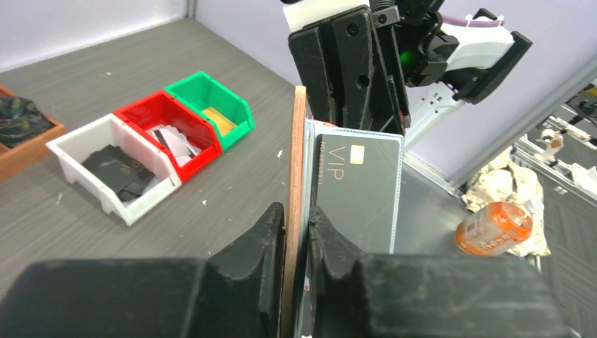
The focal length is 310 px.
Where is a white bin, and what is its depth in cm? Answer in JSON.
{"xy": [106, 132], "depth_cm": 57.1}
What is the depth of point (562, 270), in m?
2.065
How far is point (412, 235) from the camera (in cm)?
74.4
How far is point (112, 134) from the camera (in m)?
0.586
